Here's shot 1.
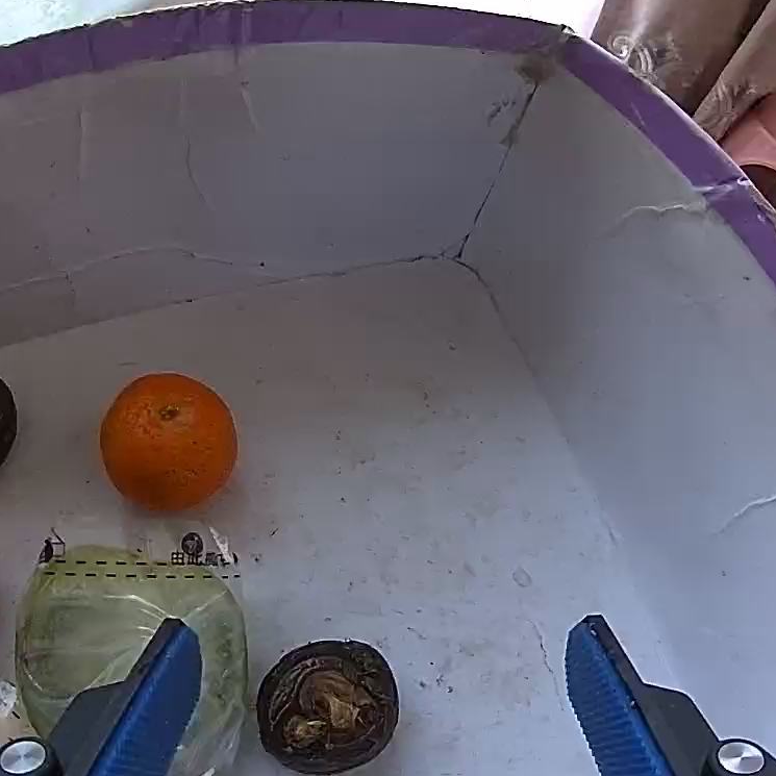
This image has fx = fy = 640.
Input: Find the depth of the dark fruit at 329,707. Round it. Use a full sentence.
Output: The camera sees the dark fruit at 329,707 at a depth of 6 inches.
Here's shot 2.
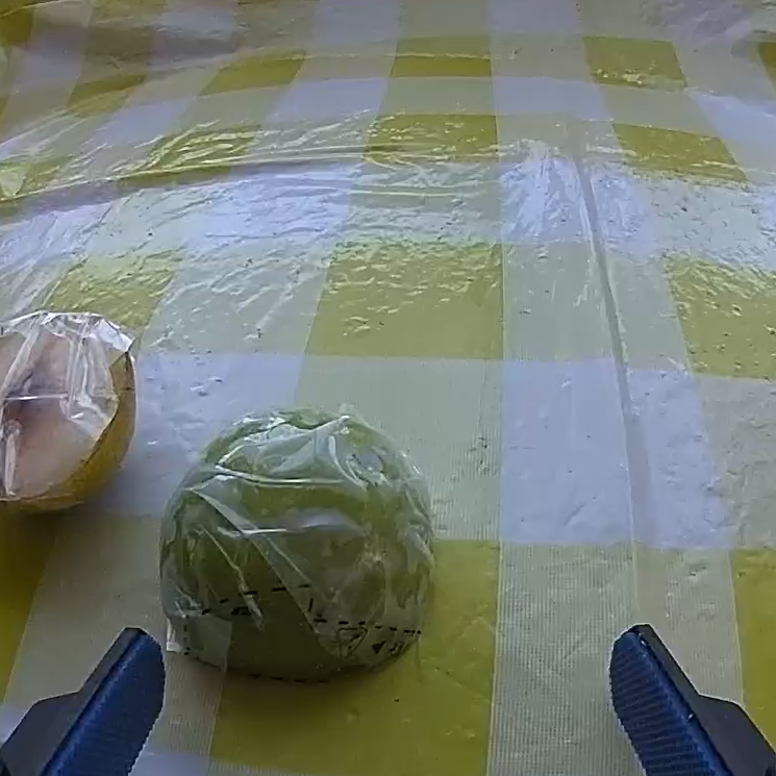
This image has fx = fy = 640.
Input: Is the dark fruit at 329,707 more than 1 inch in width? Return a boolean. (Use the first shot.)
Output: True
